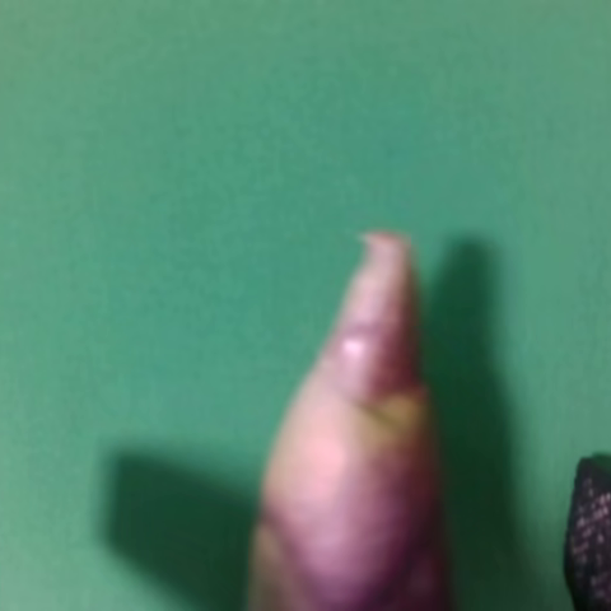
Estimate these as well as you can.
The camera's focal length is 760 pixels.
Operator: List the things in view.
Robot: A tapered pinkish-purple object, a green surface and part of a dark speckled item are in view.
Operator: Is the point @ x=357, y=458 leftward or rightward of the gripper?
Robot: Confirmed: right.
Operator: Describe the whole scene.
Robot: A blurry, pinkish-purple object with overlapping layers and a narrow tip points upward from the bottom of the photo, against a plain green surface. Dark shadows fall on the green on both sides of it. A dark, speckled item is partly visible at the right edge, near the bottom.
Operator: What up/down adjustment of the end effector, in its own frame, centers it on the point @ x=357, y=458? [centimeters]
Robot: The point @ x=357, y=458 is 1.4 centimeters up.
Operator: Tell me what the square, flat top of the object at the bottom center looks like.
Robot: Its top isn't square and flat; it tapers to a narrow tip.
